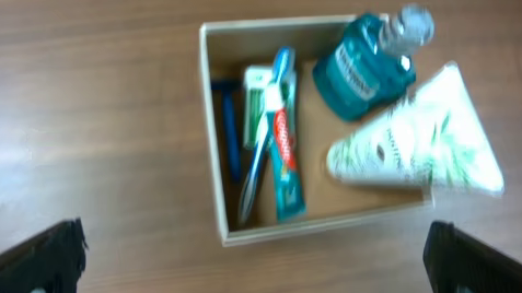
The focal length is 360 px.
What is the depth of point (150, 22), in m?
0.42
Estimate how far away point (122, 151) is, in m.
0.38
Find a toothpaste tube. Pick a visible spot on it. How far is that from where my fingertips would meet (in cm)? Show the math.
Where the fingertips would meet: at (253, 238), depth ≈ 9.5 cm
Toothpaste tube: at (291, 208), depth ≈ 37.9 cm
Ahead = object depth - fingertip depth = 37.9 - 9.5 = 28.4 cm
Right of the fingertips ≈ 3.7 cm
Down from the fingertips ≈ 6.8 cm
Distance = √(ahead² + right² + down²) = √(28.4² + 3.7² + 6.8²) = 29.4 cm
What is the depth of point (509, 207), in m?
0.43
